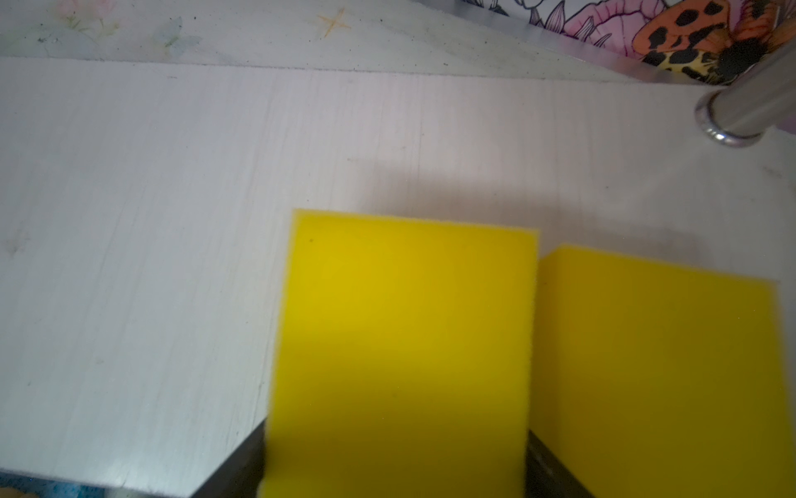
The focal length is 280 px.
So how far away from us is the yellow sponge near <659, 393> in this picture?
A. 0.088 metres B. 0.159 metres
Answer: A
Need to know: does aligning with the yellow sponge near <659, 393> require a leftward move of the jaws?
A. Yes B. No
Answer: B
